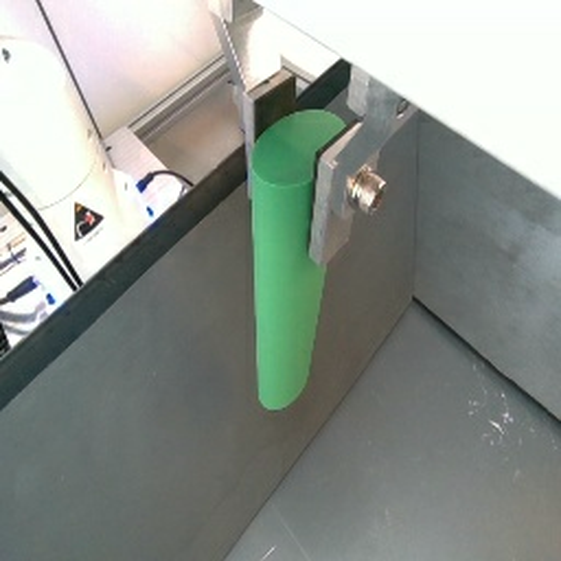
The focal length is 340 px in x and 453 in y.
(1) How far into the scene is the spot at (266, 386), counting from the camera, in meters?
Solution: Roughly 0.225 m.
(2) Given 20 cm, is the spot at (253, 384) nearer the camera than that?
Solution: No.
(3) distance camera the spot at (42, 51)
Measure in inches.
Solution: Roughly 12.9 in.
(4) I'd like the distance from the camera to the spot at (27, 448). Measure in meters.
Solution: Roughly 0.255 m.
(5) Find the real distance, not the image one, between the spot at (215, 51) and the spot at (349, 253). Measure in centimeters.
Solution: Roughly 64.6 cm.
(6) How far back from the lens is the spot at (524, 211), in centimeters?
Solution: Roughly 35.8 cm.
